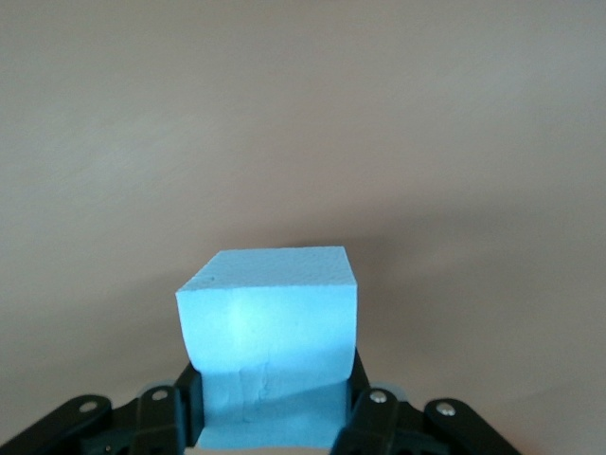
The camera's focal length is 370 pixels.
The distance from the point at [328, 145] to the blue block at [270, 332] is 16.2 centimeters.
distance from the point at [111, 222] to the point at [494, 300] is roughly 28.1 centimeters
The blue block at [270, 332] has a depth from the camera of 12.1 centimeters.
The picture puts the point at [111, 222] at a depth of 24.0 centimeters.
